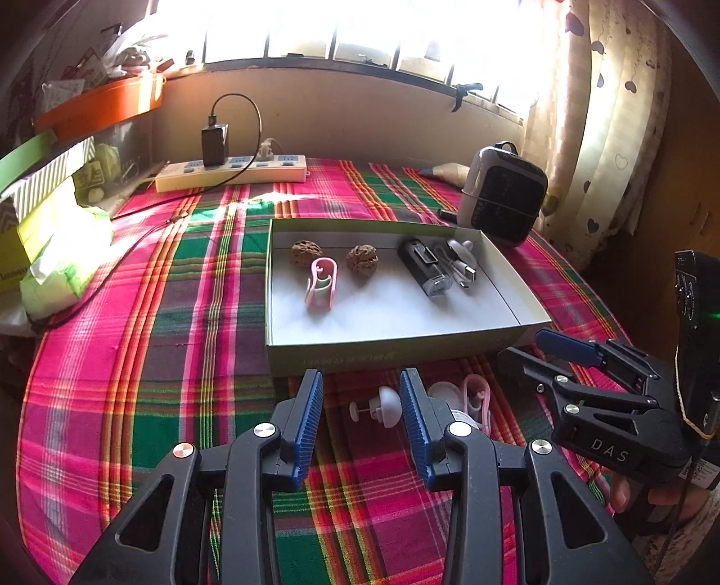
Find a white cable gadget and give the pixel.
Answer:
(458, 261)

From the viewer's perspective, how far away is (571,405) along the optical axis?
9.3cm

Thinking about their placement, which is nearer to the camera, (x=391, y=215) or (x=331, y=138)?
(x=391, y=215)

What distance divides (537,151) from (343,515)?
28.15 inches

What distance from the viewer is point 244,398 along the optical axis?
6.28 inches

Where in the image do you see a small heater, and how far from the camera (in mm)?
[503, 193], 306 mm

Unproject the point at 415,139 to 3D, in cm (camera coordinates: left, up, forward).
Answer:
(-13.0, 39.3, 56.1)

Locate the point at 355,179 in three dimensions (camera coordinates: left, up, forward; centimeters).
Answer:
(0.8, 21.8, 44.4)

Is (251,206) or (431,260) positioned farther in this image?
(251,206)

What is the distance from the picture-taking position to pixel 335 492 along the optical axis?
130 mm

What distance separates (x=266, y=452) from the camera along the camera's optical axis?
0.07 m

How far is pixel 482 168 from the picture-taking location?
0.977 ft

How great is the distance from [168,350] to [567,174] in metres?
0.69

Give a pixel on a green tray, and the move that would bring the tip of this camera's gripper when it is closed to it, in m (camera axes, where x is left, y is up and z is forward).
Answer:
[396, 355], offset (-0.025, 0.002, 0.050)

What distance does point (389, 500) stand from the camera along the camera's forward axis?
0.13 meters

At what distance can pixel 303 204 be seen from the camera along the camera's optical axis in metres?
0.34

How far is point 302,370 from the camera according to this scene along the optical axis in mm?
171

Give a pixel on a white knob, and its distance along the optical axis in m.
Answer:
(383, 402), 0.151 m

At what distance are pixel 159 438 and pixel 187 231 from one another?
234 mm

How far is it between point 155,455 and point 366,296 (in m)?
0.21

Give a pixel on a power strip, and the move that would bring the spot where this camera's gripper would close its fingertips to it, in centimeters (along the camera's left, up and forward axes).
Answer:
(229, 173), offset (19.8, 23.7, 22.5)

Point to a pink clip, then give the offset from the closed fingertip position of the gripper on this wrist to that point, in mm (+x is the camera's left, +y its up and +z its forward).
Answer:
[321, 281], offset (31, 55, 94)

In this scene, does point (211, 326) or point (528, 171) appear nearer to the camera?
point (211, 326)
